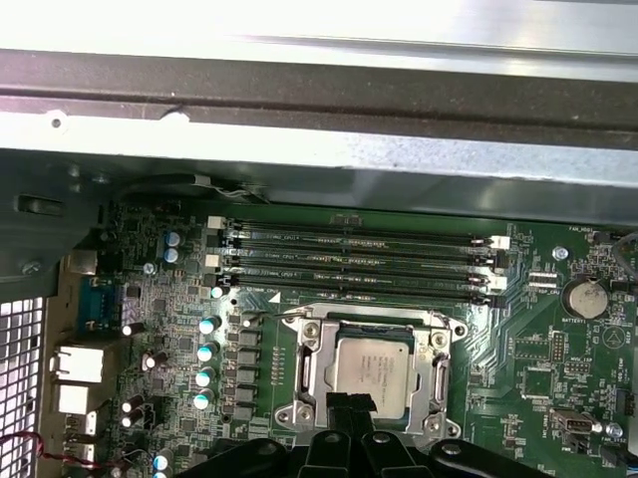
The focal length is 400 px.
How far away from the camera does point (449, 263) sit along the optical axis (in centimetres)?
21.6

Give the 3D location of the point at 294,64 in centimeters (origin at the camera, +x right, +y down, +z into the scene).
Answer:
(-0.4, -3.3, 7.1)

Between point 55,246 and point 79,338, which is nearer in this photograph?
point 55,246

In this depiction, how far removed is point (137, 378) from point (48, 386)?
0.043 metres

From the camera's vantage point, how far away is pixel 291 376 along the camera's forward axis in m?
0.220

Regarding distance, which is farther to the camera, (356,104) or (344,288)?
(344,288)

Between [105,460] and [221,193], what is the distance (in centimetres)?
16.4

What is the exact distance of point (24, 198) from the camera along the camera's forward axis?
0.451 feet

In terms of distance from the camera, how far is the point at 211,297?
8.71 inches

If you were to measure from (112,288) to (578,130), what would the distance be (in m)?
0.229

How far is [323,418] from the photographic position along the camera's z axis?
0.693ft

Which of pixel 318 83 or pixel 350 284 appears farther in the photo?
pixel 350 284

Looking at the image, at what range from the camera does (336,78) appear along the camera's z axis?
0.071 meters

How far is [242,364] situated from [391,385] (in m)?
0.082

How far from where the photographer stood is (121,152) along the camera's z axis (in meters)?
0.074

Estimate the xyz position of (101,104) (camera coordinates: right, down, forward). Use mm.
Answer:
(-41, -27, 74)

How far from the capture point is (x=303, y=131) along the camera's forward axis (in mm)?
72
